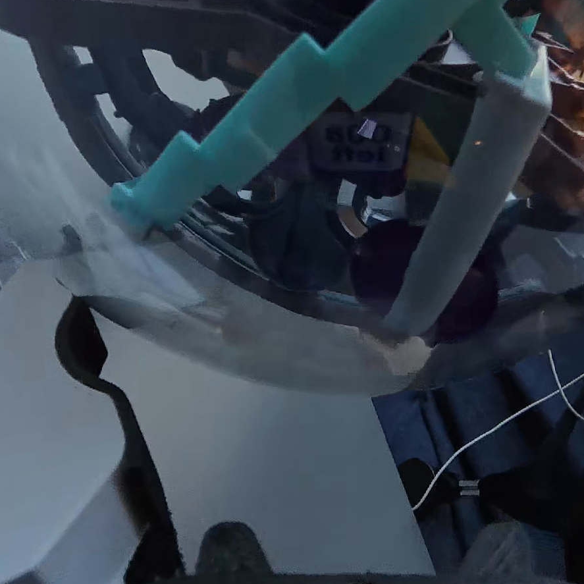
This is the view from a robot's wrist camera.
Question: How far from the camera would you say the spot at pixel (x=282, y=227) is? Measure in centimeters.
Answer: 8.2

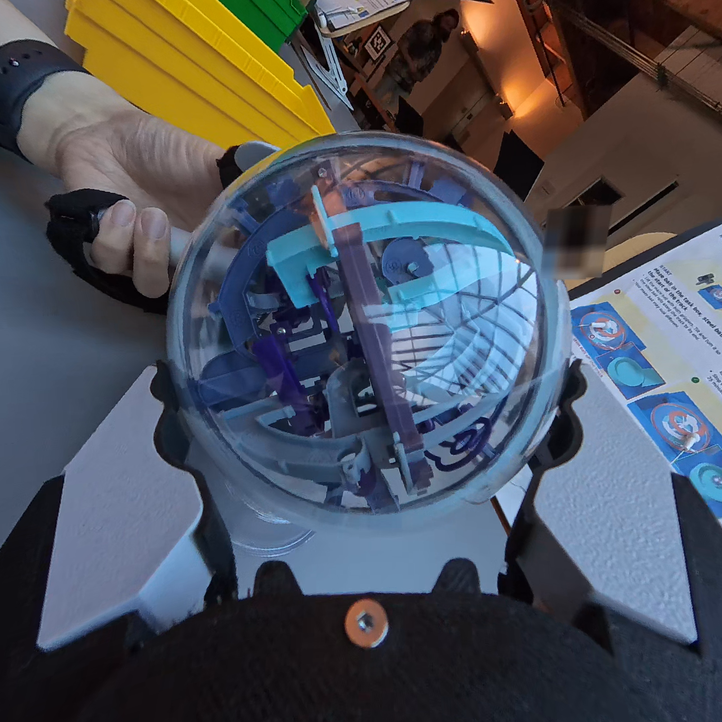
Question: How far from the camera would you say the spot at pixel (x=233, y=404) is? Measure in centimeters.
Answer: 12.1

